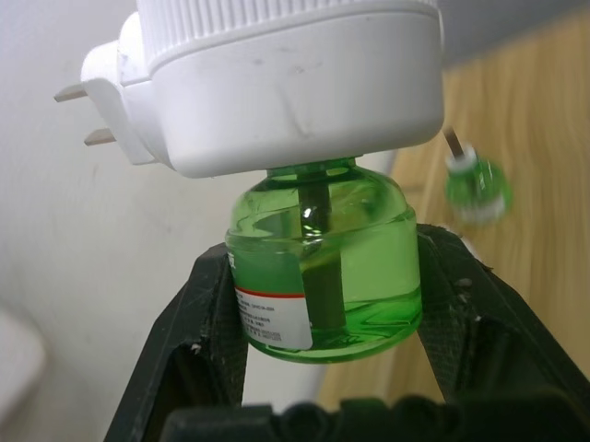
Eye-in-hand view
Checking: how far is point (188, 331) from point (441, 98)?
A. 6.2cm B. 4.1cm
A.
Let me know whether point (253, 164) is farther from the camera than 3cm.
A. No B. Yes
B.
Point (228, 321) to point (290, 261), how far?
1.9cm
